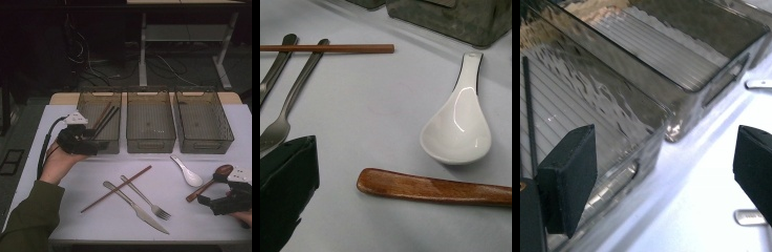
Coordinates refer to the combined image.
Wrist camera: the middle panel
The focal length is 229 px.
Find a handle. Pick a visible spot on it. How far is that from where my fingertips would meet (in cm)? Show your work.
Where the fingertips would meet: at (421, 139), depth ≈ 11.2 cm
Handle: at (449, 189), depth ≈ 12.8 cm
Ahead = object depth − fingertip depth = 12.8 − 11.2 = 1.6 cm
Right of the fingertips ≈ 1.7 cm
Down from the fingertips ≈ 2.9 cm
Total distance = √(ahead² + right² + down²) = √(1.6² + 1.7² + 2.9²) = 3.7 cm
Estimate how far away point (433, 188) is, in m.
0.130
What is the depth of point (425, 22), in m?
0.250
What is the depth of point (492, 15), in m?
0.195
